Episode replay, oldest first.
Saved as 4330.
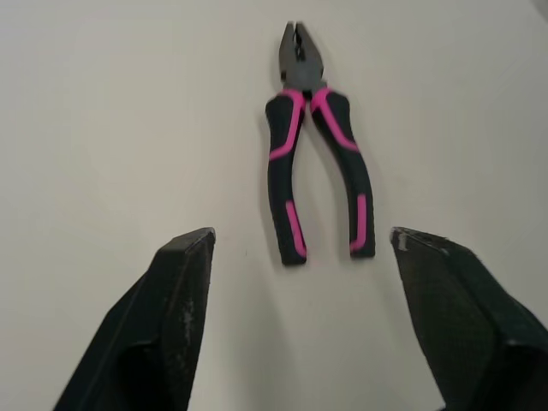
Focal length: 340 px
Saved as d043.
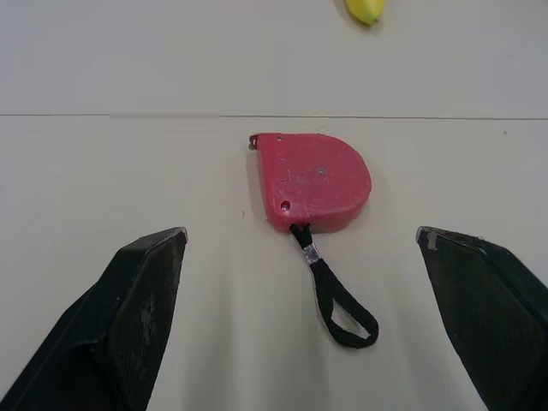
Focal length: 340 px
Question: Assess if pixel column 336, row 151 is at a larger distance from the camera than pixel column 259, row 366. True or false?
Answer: true

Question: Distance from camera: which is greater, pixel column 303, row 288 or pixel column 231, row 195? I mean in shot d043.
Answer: pixel column 231, row 195

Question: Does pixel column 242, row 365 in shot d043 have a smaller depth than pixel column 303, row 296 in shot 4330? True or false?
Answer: true

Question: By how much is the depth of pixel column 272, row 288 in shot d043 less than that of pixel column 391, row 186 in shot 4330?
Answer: 3.8cm

